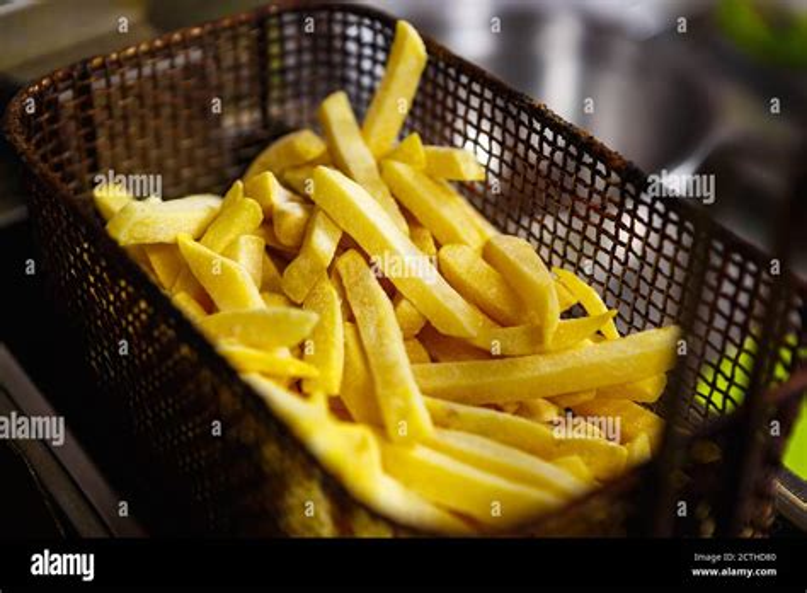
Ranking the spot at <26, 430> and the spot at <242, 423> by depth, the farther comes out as the spot at <26, 430>.
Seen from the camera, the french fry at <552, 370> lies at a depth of 18.7 inches.
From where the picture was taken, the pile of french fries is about 19.4 inches away.
